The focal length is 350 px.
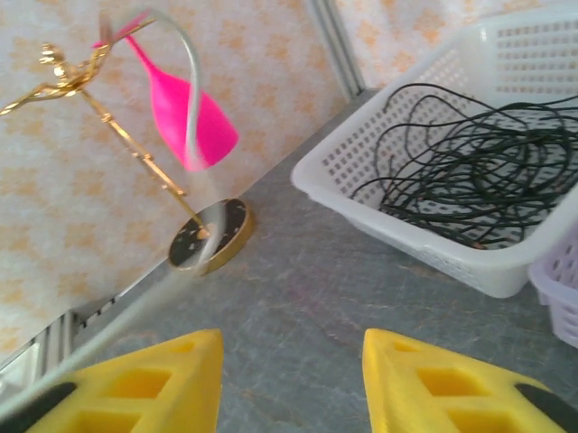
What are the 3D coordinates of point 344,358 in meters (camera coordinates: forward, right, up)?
(0.323, 0.048, -0.133)

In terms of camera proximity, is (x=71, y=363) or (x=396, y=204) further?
(x=71, y=363)

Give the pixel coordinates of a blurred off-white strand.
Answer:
(192, 114)

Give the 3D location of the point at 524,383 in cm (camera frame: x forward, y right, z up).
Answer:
(6.3, 4.2, -3.1)

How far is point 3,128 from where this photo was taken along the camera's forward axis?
1.670 feet

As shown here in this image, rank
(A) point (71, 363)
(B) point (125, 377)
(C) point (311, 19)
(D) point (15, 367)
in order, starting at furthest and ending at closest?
(C) point (311, 19) > (D) point (15, 367) > (A) point (71, 363) > (B) point (125, 377)

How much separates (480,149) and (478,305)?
0.653 feet

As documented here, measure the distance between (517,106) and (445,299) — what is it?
0.271 m

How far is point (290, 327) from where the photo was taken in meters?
0.379

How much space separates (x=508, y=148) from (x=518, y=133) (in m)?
0.025

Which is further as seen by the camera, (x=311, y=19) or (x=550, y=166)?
(x=311, y=19)

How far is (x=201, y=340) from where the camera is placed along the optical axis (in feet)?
0.267

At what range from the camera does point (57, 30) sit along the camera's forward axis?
1.659 ft

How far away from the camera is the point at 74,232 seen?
0.601 meters

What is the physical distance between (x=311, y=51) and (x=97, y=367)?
747 mm

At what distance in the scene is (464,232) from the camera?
343mm

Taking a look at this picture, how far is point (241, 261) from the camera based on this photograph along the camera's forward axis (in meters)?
0.502

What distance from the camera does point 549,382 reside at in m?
0.241
